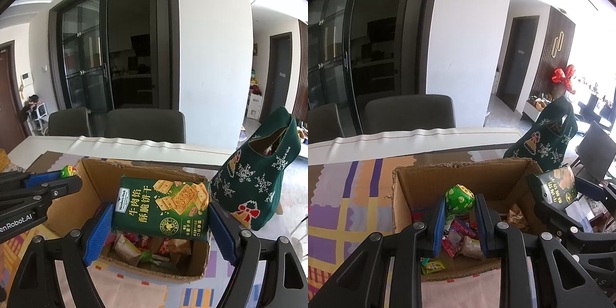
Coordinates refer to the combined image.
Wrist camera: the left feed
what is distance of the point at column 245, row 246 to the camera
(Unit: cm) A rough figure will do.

roughly 6 cm

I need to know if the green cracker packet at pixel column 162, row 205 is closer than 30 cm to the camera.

yes

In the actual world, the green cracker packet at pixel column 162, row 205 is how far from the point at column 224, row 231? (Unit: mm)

roughly 51 mm

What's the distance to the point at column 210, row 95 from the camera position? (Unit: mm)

roughly 1095 mm

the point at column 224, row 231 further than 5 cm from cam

yes

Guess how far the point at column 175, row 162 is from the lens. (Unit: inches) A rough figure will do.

roughly 19 in

